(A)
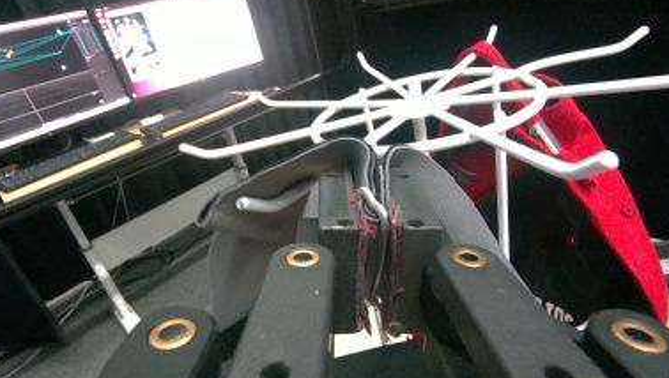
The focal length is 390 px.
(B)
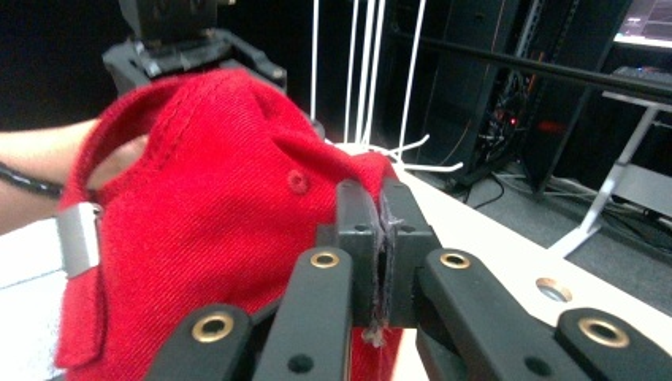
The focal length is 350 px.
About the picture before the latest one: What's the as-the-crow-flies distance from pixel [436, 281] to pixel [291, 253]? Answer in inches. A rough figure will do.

About 1 in.

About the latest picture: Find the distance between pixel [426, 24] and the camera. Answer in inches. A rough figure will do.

About 60 in.

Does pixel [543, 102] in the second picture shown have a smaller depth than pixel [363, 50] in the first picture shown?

No.

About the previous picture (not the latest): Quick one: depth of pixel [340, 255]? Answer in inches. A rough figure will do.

About 3 in.

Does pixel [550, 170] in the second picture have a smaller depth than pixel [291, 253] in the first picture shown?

No.

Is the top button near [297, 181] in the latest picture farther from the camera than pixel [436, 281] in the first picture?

Yes.

